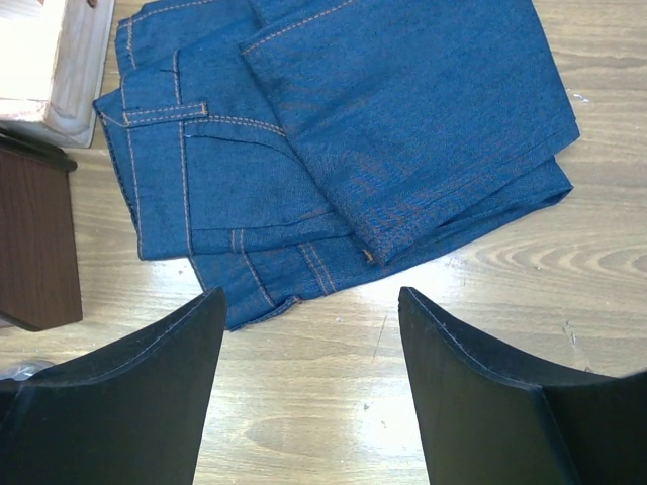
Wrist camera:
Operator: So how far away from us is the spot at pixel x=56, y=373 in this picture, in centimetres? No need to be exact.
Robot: approx. 8 cm
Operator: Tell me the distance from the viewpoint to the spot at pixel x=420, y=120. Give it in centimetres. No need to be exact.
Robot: approx. 29 cm
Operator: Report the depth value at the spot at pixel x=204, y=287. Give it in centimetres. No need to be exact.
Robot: approx. 30 cm
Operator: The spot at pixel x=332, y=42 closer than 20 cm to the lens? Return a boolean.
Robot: false
